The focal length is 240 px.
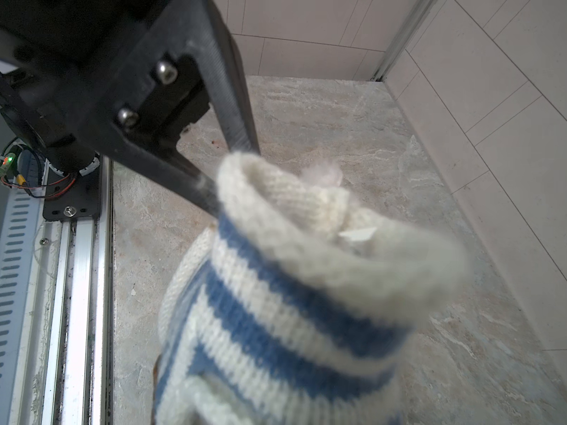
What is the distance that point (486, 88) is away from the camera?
22.46 inches

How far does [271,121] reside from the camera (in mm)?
547

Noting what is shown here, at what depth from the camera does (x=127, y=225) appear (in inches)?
13.61

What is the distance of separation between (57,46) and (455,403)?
0.560m

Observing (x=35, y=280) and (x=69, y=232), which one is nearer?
(x=35, y=280)

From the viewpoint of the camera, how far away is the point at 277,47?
64.5 centimetres

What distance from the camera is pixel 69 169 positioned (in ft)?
1.087

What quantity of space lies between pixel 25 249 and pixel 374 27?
33.99 inches

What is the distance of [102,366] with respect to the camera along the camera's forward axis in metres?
0.260

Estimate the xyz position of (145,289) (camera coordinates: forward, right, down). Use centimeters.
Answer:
(31.4, -19.7, 10.2)

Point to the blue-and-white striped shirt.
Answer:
[280, 312]

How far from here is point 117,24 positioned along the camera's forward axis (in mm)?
82

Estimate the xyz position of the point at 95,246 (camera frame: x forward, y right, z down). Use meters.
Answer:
(0.321, -0.277, 0.047)

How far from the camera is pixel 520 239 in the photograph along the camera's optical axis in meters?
0.527

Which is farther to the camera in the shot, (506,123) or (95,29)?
(506,123)

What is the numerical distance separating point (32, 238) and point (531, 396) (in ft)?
2.673

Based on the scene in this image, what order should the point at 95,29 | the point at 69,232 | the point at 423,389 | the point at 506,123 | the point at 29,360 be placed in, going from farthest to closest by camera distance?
the point at 506,123
the point at 423,389
the point at 69,232
the point at 29,360
the point at 95,29

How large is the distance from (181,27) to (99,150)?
52 millimetres
